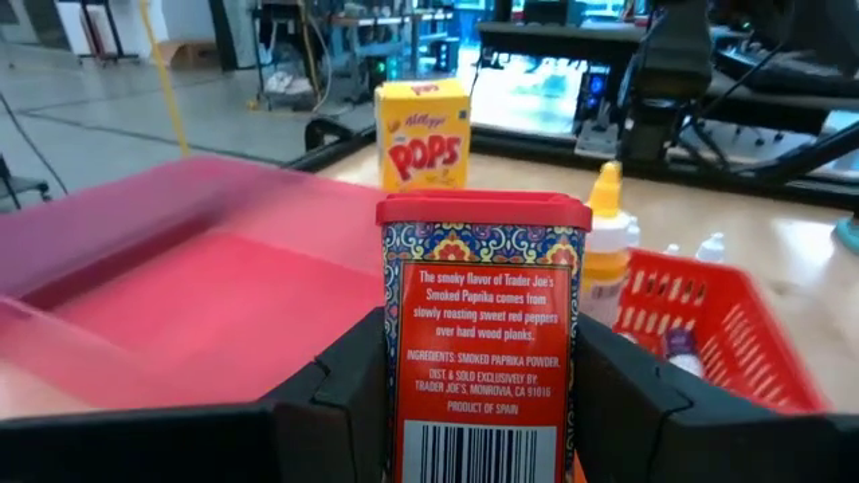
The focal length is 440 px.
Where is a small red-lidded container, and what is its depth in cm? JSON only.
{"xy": [481, 247], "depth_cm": 8.7}
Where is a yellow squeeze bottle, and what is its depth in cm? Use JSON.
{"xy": [607, 242], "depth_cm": 20.6}
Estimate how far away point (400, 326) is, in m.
0.087
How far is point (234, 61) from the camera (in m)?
5.503
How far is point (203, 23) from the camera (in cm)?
534.4
